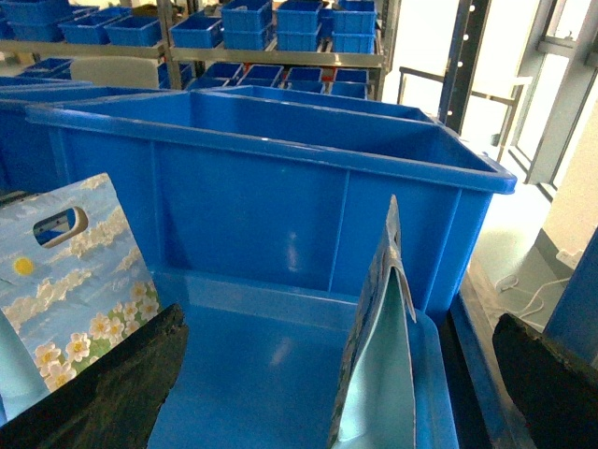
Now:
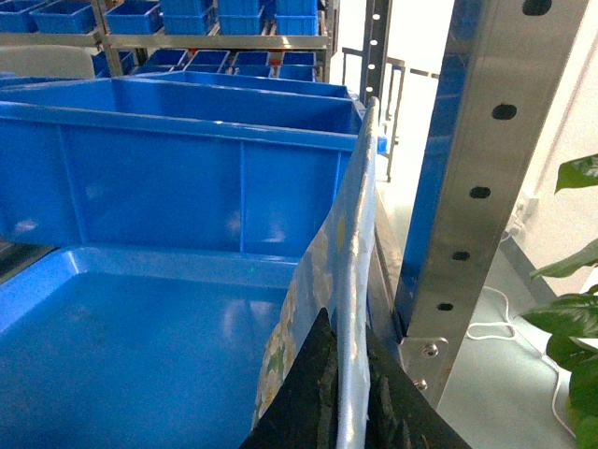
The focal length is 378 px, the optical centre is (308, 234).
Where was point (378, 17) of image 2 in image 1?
[467, 37]
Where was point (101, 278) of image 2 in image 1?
hidden
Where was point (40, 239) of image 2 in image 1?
hidden
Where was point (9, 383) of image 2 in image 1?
hidden
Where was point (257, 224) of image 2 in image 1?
[350, 260]
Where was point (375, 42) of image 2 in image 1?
[460, 64]
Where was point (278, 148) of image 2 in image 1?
[387, 179]
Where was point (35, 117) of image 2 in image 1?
[125, 131]
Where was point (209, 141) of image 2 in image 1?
[309, 167]
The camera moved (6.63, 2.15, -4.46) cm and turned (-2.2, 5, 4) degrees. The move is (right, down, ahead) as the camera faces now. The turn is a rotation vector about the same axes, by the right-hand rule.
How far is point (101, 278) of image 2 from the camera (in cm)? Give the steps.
In image 1: hidden, so can't triangulate
Depth ≈ 42.1 cm
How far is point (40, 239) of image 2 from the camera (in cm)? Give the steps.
In image 1: hidden, so can't triangulate
Depth ≈ 44.1 cm
